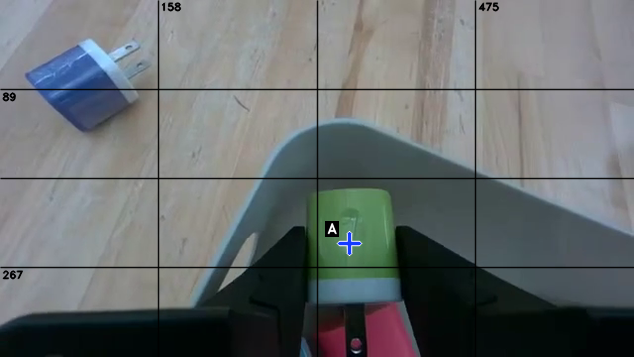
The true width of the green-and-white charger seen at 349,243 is 0.025 m.
